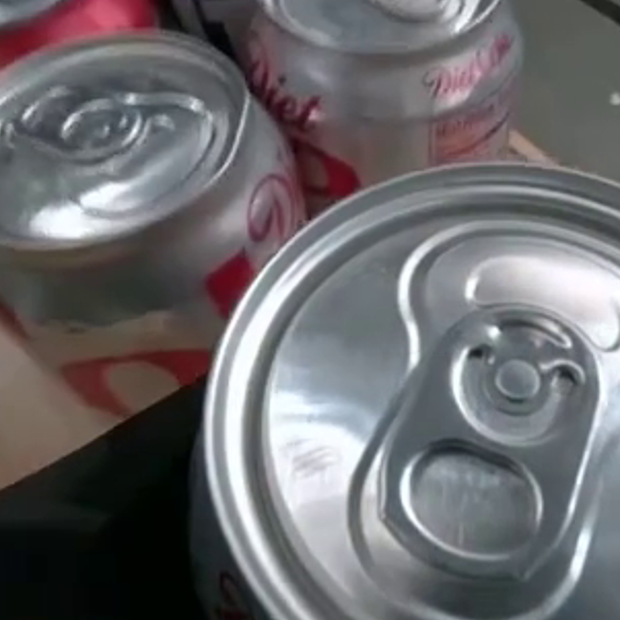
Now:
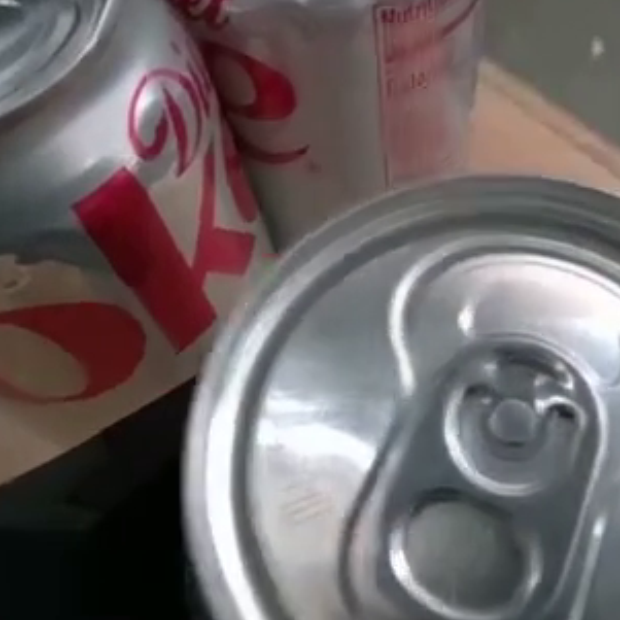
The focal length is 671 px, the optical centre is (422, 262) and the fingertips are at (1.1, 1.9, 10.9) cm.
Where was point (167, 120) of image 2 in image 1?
[273, 212]
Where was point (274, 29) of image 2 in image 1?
[350, 135]
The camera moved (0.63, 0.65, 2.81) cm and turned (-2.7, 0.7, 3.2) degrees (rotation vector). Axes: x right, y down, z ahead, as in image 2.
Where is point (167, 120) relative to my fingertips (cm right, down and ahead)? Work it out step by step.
In image 1: (273, 212)
Lens distortion: small
With the camera's turn undone = (273, 212) rotated by (2.7, -0.7, -3.2) degrees = (260, 189)
Shift in x = 260 − 167 = 93 px
Pixels from centre = 260 − 422 = -162 px
Depth = (focal length × move right − pixels from centre × move ahead) / shift = (671 × 0.63 − (-162) × 2.81) / 93 = (422.73 − (-455.22)) / 93 = 877.95 / 93 = 9.4 cm
Right of the camera = (x − centre x) × depth / focal length = (167 − 422) × 9.4 / 671 = -3.6 cm
Down from the camera = (y − centre y) × depth / focal length = (120 − 262) × 9.4 / 671 = -2.0 cm
From the fingertips = (right, down, depth) − fingertips = (-3.6, -2.0, 9.4) − (1.1, 1.9, 10.9) = (-4.7, -3.9, -1.5) cm
If I closed now, would that point be between the fingertips? no
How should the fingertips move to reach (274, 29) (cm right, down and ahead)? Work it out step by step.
In image 1: (350, 135)
Lens distortion: small
With the camera's turn undone = (350, 135) rotated by (2.7, -0.7, -3.2) degrees = (333, 106)
Shift in y = 106 − 29 = 77 px
Pixels from centre = 106 − 262 = -156 px
Depth = (focal length × move down − pixels from centre × move ahead) / shift = (671 × 0.65 − (-156) × 2.81) / 77 = (436.15 − (-438.36)) / 77 = 874.51 / 77 = 11.4 cm
Right of the camera = (x − centre x) × depth / focal length = (274 − 422) × 11.4 / 671 = -2.5 cm
Down from the camera = (y − centre y) × depth / focal length = (29 − 262) × 11.4 / 671 = -4.0 cm
From the fingertips = (right, down, depth) − fingertips = (-2.5, -4.0, 11.4) − (1.1, 1.9, 10.9) = (-3.6, -5.9, 0.5) cm
If I closed now, would that point be between the fingertips? no
